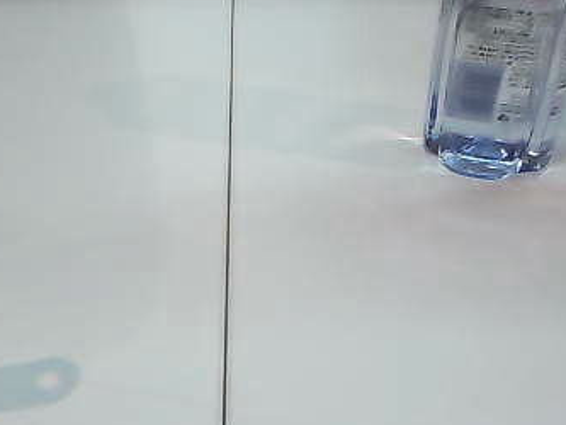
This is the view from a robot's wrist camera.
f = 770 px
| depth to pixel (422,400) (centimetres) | 25.9 |
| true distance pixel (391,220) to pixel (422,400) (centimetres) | 10.4 |
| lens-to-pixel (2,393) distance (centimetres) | 25.9 |
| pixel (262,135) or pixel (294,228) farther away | pixel (262,135) |
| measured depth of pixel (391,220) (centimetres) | 34.4 |
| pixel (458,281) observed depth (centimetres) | 31.0 |
